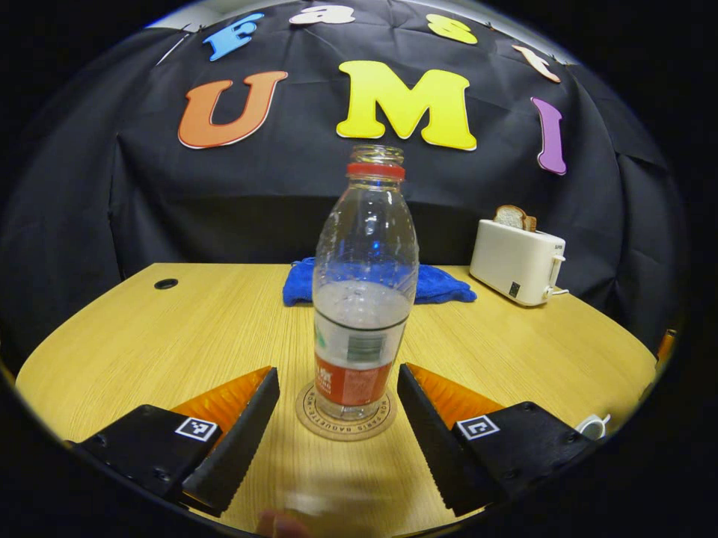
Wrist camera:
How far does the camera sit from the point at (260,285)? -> 41.1 cm
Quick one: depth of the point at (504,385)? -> 19.2 cm
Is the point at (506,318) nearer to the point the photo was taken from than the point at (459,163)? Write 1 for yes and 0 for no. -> 1
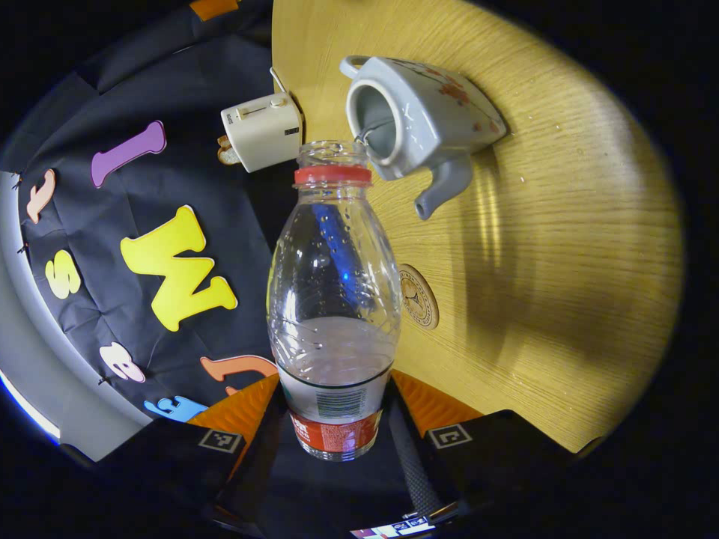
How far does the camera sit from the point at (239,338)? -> 61.5 cm
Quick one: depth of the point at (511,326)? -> 15.7 cm
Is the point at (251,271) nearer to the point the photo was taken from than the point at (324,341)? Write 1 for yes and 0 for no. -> 0
